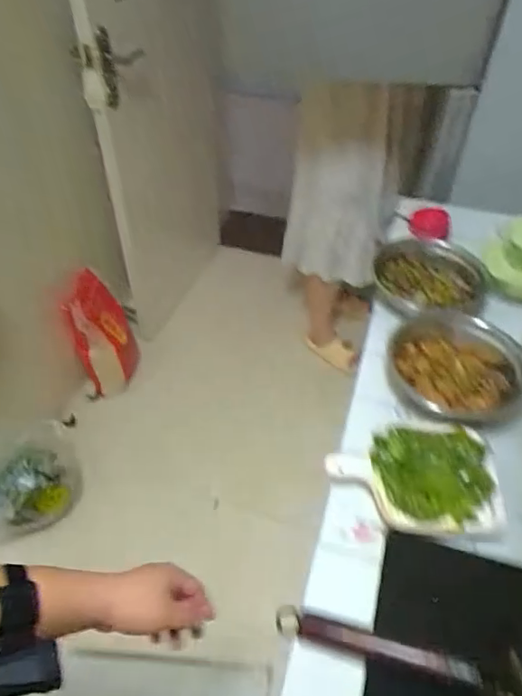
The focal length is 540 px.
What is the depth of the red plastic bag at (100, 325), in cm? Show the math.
Edges: (76, 273), (123, 389)
Actual span ≈ 38.2 cm
Span in pixels = sqrt((123 - 76)^2 + (389 - 273)^2) = 125 px
Depth = focal length * actual span / span in pixels = 540 * 38.2 / 125 = 165.0 cm
